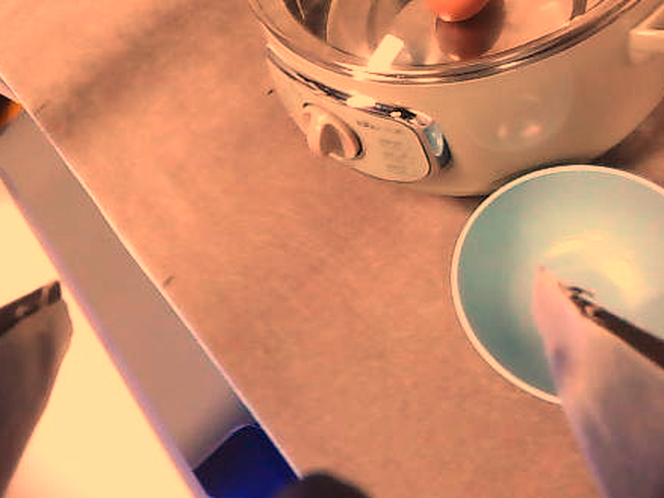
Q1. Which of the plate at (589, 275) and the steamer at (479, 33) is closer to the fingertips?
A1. the plate

